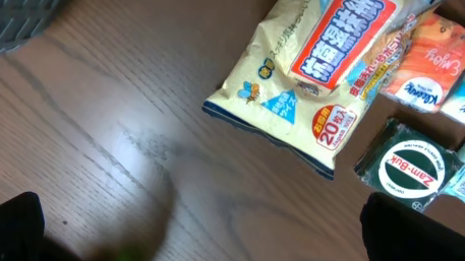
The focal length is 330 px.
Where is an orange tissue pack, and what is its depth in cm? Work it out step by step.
Location: (430, 70)
Edge pixels: (412, 106), (455, 23)
Span in the image = sqrt((455 - 412)^2 + (106 - 23)^2) = 93 px
Actual span ≈ 7.4 cm
Depth = focal length * actual span / span in the image = 330 * 7.4 / 93 = 26.3 cm
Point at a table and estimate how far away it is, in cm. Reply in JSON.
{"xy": [74, 136], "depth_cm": 33.9}
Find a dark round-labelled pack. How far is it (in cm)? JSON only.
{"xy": [405, 166], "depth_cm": 28.8}
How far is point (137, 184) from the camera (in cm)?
34.2
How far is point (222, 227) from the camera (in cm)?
34.2
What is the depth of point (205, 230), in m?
0.344
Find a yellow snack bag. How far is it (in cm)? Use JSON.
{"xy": [330, 45], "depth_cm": 26.6}
